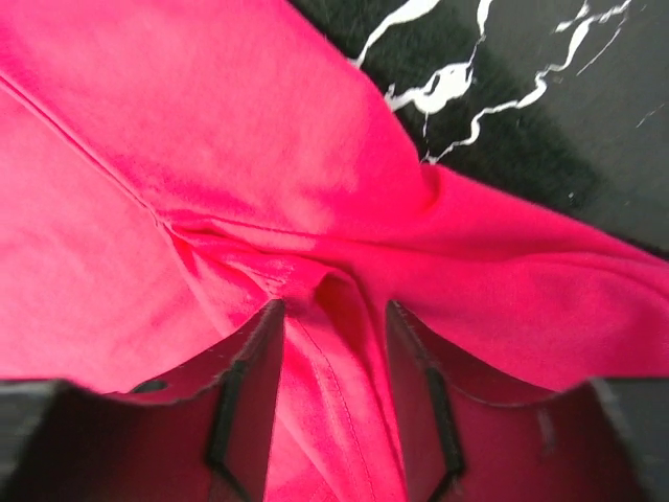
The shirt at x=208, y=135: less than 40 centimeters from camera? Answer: Yes.
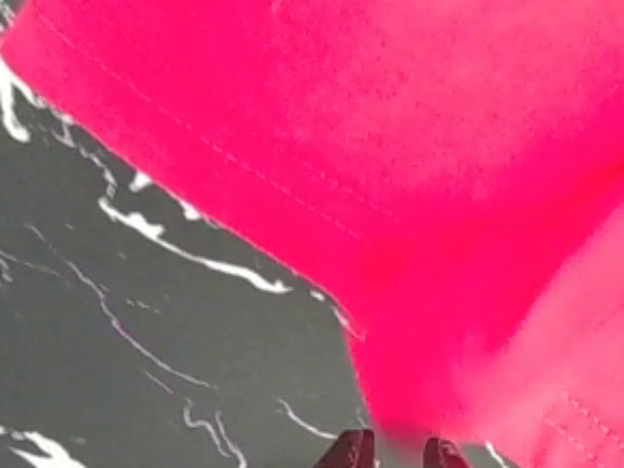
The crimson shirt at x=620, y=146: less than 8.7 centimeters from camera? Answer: No.
